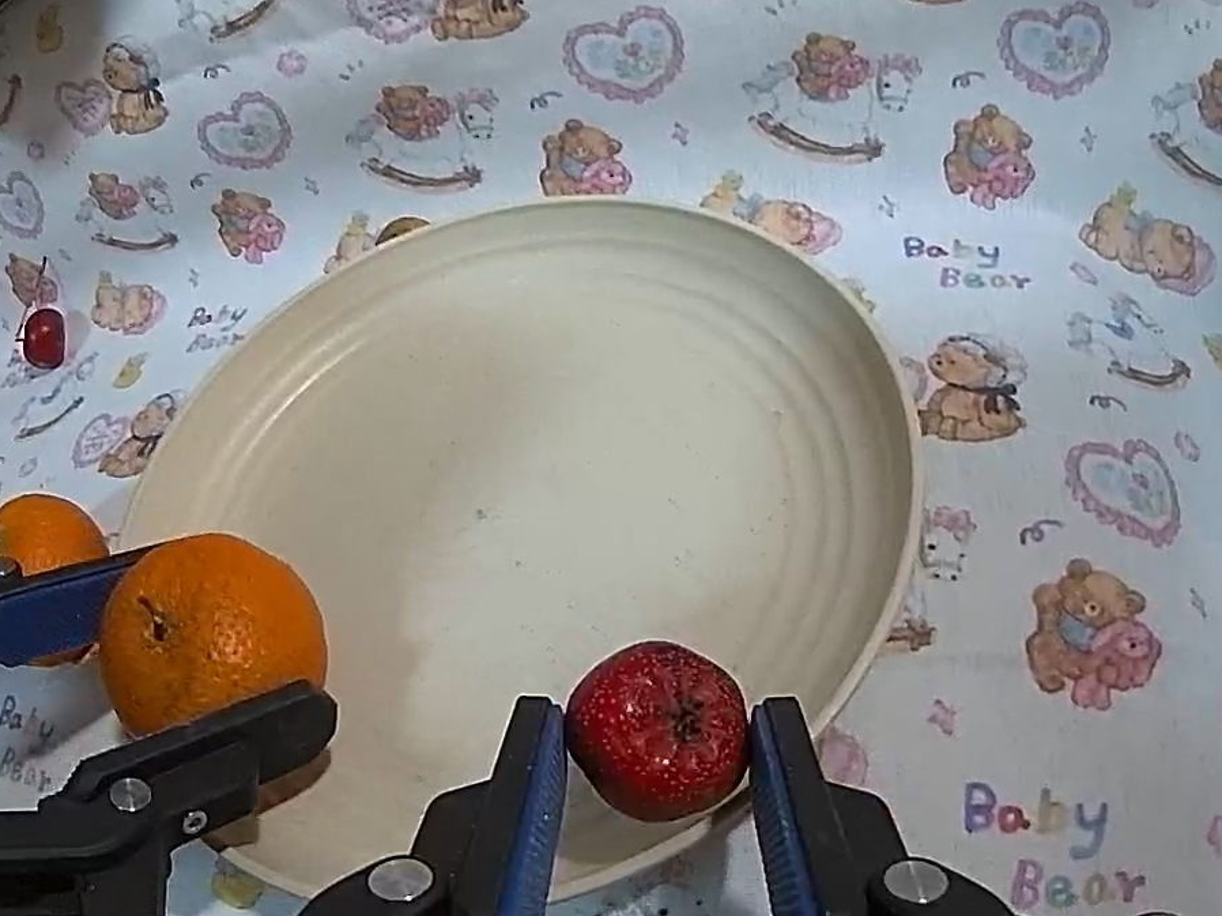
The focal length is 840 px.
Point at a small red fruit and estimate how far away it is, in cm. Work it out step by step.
Position in the image: (653, 720)
Opposite edges: (610, 656), (713, 806)
Size in the image = sqrt((713 - 610)^2 + (806 - 656)^2) = 182 px
True size ≈ 2.7 cm
Depth = focal length * true size / size in the image = 840 * 2.7 / 182 = 12.5 cm
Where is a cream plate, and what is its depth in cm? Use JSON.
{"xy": [539, 438], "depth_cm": 20.7}
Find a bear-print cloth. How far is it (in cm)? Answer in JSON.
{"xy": [1175, 162], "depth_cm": 21.4}
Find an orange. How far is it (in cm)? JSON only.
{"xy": [207, 622], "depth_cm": 14.0}
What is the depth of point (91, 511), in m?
0.235
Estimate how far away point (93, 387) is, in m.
0.277
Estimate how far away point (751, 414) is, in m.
0.197
